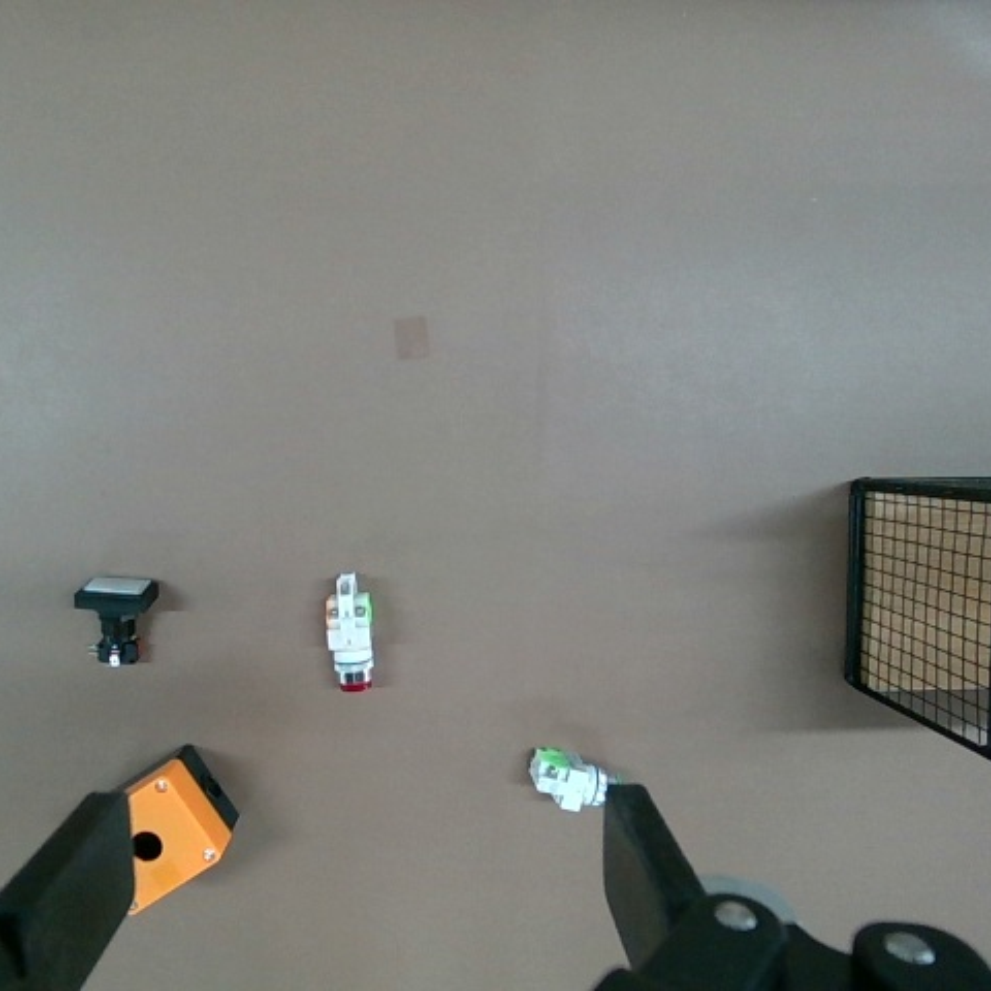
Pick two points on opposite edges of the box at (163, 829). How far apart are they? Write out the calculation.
Real size ≈ 7.7 cm
Endpoints: (132, 781), (193, 877)
Size in pixels = sqrt((193 - 132)^2 + (877 - 781)^2) = 114 px
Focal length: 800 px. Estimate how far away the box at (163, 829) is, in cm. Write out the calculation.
Distance = focal length * real size / size in pixels = 800 * 7.7 / 114 = 54.0 cm
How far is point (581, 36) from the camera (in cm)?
56.7
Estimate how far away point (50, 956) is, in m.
0.117
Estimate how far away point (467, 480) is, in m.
0.591
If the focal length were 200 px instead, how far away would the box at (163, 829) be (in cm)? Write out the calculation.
Distance = focal length * real size / size in pixels = 200 * 7.7 / 114 = 13.5 cm
